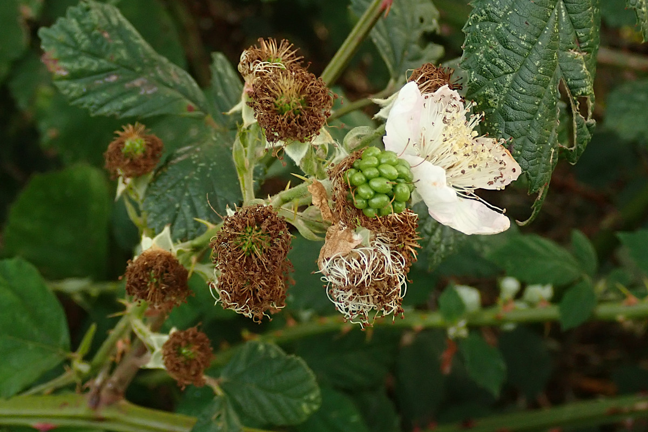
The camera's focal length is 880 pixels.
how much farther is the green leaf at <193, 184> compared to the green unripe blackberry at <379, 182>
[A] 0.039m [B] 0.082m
A

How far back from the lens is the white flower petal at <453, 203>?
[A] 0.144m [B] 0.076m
A

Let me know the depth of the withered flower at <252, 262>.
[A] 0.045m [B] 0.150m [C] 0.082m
B

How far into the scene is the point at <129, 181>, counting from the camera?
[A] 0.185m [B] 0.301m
A

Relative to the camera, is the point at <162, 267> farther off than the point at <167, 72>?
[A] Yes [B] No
B

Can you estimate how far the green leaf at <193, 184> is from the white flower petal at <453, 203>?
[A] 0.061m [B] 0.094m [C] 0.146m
A

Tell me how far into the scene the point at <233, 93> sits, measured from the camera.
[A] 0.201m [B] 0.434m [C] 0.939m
A

